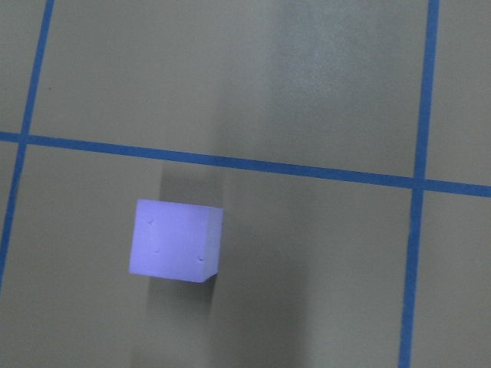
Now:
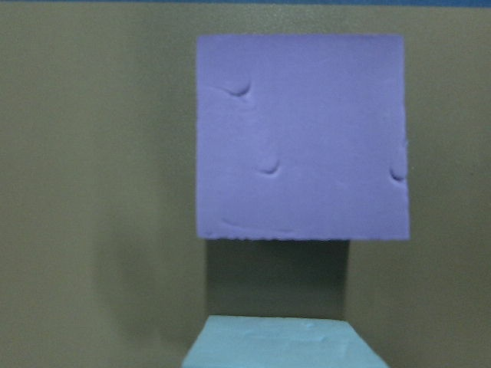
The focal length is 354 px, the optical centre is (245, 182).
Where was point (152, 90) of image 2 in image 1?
[135, 199]
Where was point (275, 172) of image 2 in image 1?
[158, 252]
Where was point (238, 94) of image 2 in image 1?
[149, 222]
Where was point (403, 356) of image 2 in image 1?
[235, 340]
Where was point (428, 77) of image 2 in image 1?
[261, 205]
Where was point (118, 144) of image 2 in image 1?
[117, 222]
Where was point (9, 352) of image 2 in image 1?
[58, 313]
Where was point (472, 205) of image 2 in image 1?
[276, 270]
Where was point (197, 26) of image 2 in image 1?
[159, 171]
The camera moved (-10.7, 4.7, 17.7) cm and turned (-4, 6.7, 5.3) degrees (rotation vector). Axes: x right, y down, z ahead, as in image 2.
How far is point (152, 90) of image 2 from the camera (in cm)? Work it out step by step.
Same point in image 1: (135, 199)
Lens distortion: small
With the camera's turn undone = (135, 199) rotated by (4, -6.7, -5.3) degrees = (89, 187)
Shift in y = 187 - 90 = 97 px
Pixels from centre = 187 - 182 = 5 px
Depth = (focal length · move down - pixels from centre · move ahead) / shift = (354 · 4.7 - 5 · 17.7) / 97 = (1663.8 - 88.5) / 97 = 1575.3 / 97 = 16.2 cm
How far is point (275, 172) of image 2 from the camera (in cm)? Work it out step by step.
Same point in image 1: (158, 252)
Lens distortion: small
With the camera's turn undone = (158, 252) rotated by (4, -6.7, -5.3) degrees = (120, 238)
Shift in x = 120 - 275 = -155 px
Pixels from centre = 120 - 245 = -125 px
Depth = (focal length · move right - pixels from centre · move ahead) / shift = (354 · (-10.7) - (-125) · 17.7) / (-155) = (-3787.8 - (-2212.5)) / (-155) = -1575.3 / (-155) = 10.2 cm
